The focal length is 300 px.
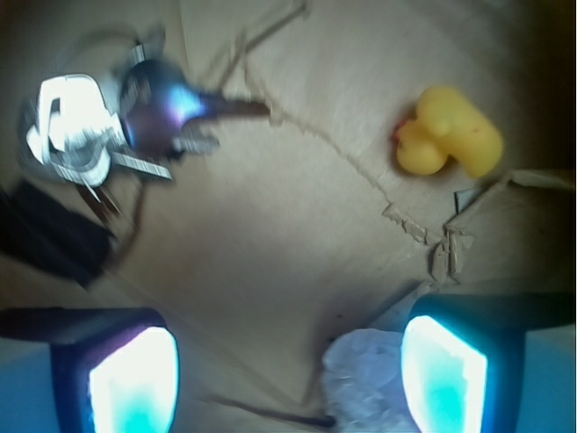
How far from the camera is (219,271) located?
11.9 cm

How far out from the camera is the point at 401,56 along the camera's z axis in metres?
0.111

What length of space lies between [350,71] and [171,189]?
0.082 meters

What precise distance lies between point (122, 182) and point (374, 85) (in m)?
0.104

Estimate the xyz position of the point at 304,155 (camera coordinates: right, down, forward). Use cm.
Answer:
(1.2, -2.5, 11.5)

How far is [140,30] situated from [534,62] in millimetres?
156

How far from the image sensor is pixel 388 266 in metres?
0.121

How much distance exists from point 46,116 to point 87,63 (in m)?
0.026

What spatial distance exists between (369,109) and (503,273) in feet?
0.291

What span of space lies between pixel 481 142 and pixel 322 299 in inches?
3.13

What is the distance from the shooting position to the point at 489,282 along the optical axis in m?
0.119

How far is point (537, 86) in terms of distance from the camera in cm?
10.9

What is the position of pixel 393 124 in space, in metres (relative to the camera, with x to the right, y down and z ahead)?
(0.047, -0.037, 0.115)

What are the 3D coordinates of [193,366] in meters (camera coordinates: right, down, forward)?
(-0.034, 0.061, 0.123)

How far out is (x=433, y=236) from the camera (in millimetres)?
118

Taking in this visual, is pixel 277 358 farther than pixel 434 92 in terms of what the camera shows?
Yes

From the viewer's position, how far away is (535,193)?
115 millimetres

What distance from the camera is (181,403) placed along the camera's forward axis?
0.124 m

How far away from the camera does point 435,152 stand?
101mm
